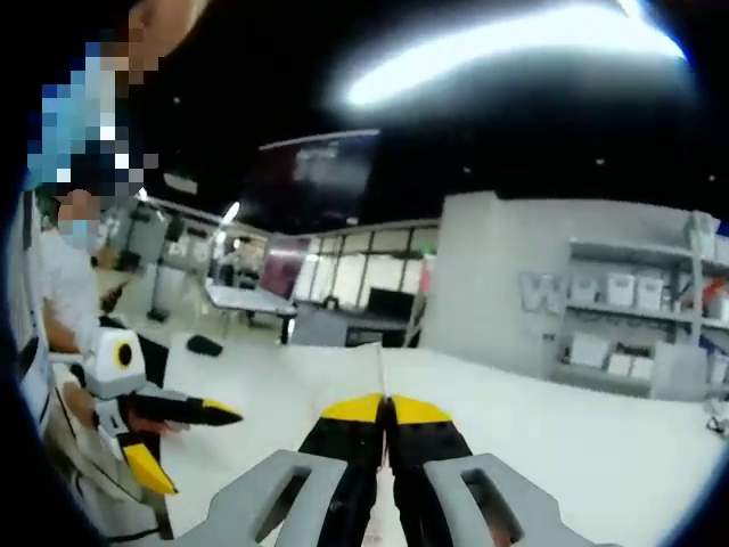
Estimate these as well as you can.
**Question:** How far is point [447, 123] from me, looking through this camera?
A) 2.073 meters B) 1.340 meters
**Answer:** A) 2.073 meters

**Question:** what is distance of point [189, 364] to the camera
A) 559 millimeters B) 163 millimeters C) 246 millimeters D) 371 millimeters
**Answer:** D) 371 millimeters

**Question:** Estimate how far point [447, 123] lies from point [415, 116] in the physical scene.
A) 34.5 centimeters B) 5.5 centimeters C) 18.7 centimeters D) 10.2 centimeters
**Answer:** A) 34.5 centimeters

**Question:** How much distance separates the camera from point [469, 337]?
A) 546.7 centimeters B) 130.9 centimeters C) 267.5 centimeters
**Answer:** C) 267.5 centimeters

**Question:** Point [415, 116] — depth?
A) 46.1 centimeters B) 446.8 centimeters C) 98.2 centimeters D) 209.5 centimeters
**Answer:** D) 209.5 centimeters

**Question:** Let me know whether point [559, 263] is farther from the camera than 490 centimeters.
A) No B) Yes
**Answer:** A) No

